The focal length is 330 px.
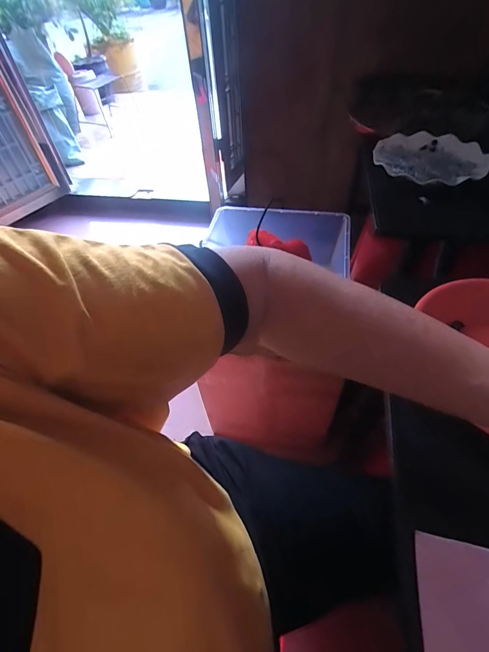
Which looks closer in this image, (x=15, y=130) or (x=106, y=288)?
(x=106, y=288)

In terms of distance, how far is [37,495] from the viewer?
0.459 ft

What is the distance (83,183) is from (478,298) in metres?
2.40

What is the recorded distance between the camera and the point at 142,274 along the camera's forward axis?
19.2 cm

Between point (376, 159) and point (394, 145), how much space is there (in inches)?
3.29

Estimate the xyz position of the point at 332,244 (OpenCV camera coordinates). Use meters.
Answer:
(0.207, -0.194, 0.765)

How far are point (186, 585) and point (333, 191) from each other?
1.84m

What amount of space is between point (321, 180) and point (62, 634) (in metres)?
1.89

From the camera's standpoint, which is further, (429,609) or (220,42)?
(220,42)

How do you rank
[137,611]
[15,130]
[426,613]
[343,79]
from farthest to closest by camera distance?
[15,130], [343,79], [426,613], [137,611]

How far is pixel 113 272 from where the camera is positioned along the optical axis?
18.0 centimetres

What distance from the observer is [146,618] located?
0.509 feet

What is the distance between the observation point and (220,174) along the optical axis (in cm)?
174.8

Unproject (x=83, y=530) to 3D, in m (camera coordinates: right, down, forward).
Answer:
(-0.073, 0.091, 0.150)

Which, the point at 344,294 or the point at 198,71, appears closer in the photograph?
the point at 344,294

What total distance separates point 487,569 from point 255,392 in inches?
22.38

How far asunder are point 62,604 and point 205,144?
66.74 inches

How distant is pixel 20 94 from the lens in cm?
176.0

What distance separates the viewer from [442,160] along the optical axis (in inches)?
21.77

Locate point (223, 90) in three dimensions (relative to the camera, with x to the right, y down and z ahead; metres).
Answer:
(-0.099, -1.125, 1.505)

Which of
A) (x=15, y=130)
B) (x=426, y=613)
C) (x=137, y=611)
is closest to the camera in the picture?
(x=137, y=611)

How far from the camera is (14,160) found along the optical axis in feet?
5.38

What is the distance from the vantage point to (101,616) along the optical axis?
145 mm
